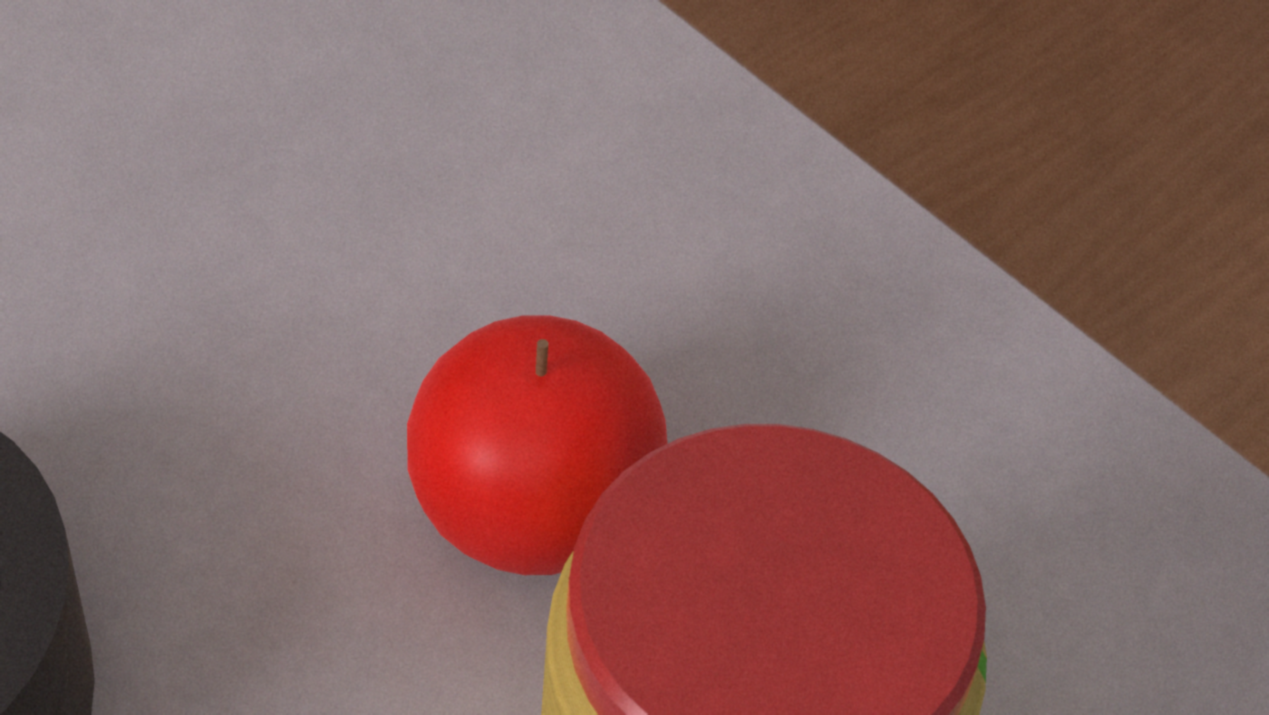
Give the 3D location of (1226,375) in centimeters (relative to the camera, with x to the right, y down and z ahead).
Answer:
(40.7, 1.2, 164.8)

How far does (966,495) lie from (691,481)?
0.140 metres

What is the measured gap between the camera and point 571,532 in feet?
1.743

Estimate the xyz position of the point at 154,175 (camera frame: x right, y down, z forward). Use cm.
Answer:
(-12.7, -4.8, 63.3)

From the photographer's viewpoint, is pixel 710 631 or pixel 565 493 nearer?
pixel 710 631

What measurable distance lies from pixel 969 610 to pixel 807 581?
0.031 metres

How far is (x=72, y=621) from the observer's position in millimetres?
506

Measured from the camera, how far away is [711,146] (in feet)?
2.139

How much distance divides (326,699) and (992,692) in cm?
15.2

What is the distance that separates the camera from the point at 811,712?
436 mm

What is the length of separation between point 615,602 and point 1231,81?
147.3 cm

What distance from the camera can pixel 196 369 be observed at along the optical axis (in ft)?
1.951

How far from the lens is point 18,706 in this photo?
48.5 centimetres

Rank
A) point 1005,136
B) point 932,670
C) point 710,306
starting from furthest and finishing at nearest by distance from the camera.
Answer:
point 1005,136 → point 710,306 → point 932,670

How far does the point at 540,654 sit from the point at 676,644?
0.370 feet

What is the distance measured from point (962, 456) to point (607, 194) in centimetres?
12.0

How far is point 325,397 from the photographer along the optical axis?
592 mm

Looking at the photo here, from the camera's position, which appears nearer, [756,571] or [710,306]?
[756,571]

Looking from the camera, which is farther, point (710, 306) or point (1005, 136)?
point (1005, 136)

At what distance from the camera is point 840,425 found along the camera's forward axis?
0.597 metres

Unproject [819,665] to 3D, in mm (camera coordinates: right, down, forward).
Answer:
(34, 57, 442)

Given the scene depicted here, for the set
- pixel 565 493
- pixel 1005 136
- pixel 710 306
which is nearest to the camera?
pixel 565 493

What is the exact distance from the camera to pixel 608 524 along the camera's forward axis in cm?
45.9
